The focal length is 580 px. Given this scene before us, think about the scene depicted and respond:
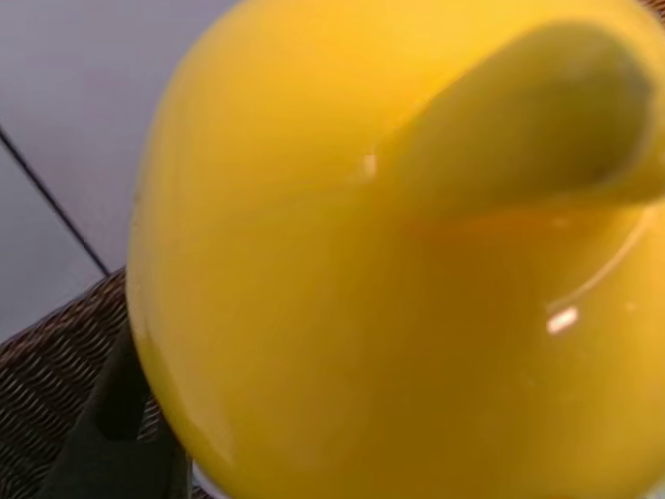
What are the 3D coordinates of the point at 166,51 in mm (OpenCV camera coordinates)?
(-84, -99, 290)

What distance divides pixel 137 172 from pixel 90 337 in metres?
0.112

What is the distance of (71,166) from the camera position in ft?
0.961

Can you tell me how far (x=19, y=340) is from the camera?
1.088 feet

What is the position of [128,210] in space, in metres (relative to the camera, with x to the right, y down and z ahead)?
(-0.121, -0.023, 0.334)

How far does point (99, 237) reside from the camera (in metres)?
0.332

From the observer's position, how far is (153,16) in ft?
0.898

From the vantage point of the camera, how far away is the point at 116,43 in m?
0.269

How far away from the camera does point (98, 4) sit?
0.253 meters

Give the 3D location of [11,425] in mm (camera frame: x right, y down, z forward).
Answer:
(-209, 115, 349)

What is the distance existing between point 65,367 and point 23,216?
4.41 inches

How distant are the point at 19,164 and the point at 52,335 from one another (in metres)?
0.114

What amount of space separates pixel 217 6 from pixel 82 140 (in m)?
0.096

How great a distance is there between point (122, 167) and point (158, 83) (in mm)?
51

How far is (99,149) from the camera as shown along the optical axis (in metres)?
0.298

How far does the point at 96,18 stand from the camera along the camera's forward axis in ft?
0.841

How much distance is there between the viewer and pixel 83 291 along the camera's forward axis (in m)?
0.349
